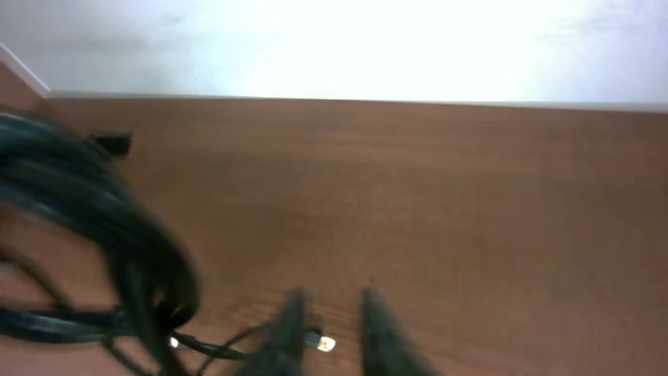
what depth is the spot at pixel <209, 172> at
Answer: Around 23.3 in
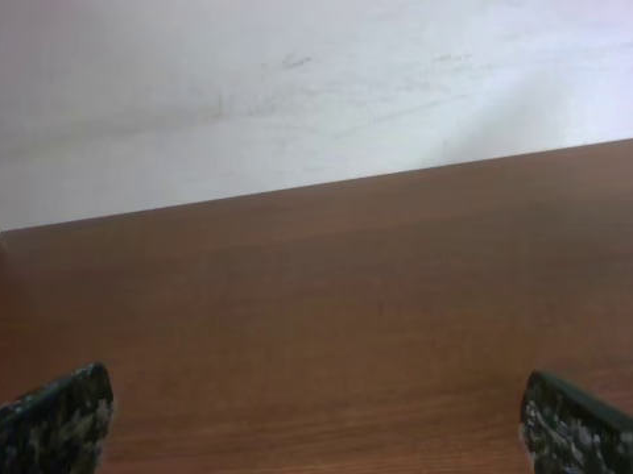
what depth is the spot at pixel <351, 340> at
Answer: Around 13.6 in
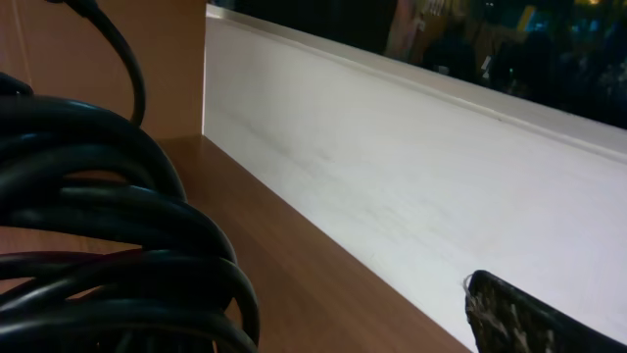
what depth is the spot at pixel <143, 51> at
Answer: Around 32.6 in
